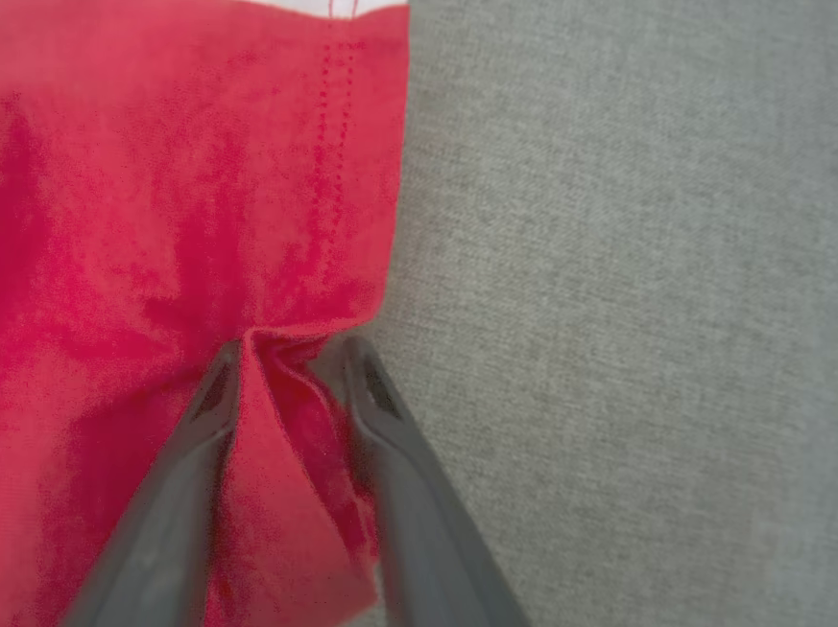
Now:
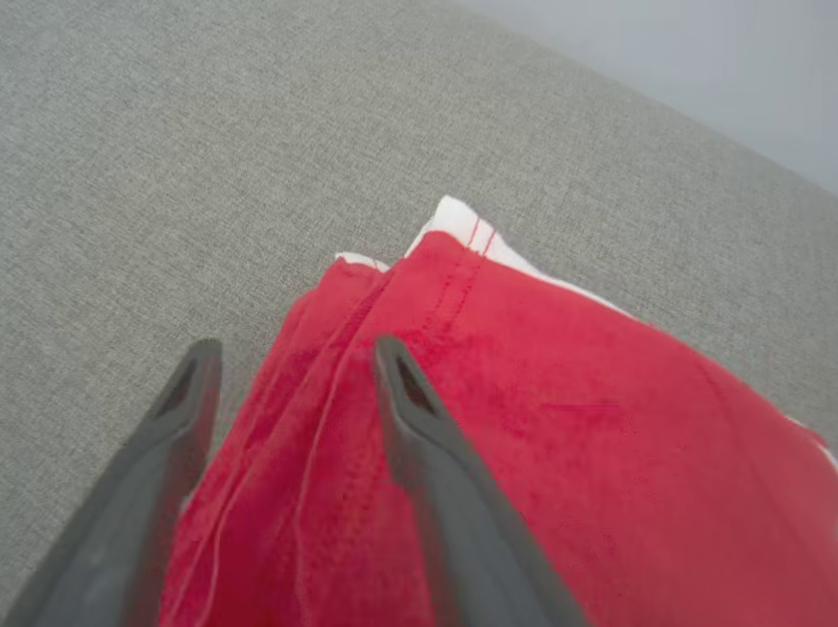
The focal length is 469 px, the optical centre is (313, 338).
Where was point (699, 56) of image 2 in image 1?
out of view
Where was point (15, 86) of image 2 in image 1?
out of view
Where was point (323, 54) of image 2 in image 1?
out of view
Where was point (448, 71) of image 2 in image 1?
out of view
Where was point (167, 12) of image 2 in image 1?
out of view
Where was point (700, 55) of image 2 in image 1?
out of view
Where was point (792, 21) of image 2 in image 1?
out of view
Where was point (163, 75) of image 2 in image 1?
out of view
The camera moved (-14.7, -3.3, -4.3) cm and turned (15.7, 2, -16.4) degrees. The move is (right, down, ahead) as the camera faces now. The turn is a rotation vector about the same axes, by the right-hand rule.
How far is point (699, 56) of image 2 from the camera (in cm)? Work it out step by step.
In image 1: out of view, so can't triangulate
Depth ~ 32.5 cm
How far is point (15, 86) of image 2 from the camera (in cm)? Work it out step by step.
In image 1: out of view, so can't triangulate
Depth ~ 18.6 cm
